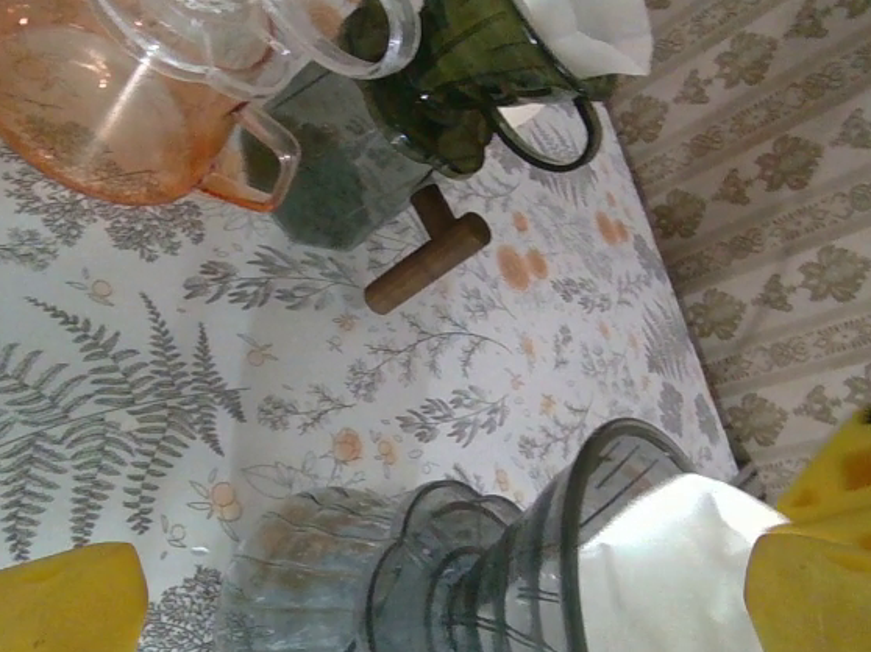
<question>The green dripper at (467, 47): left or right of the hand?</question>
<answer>Right</answer>
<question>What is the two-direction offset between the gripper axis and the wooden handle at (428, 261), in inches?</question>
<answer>0.2in left and 1.0in down</answer>
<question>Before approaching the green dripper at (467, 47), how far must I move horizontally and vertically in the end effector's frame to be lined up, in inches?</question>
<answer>0.4in right and 2.9in up</answer>
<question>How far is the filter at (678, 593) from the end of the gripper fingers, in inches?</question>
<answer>2.9in</answer>
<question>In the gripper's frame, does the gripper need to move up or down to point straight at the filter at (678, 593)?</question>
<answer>Down</answer>
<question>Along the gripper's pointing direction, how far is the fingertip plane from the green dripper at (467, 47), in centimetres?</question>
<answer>19.7cm</answer>
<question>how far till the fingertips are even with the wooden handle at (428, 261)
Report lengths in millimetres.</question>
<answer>227mm</answer>
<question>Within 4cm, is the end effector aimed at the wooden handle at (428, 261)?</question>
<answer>Yes</answer>
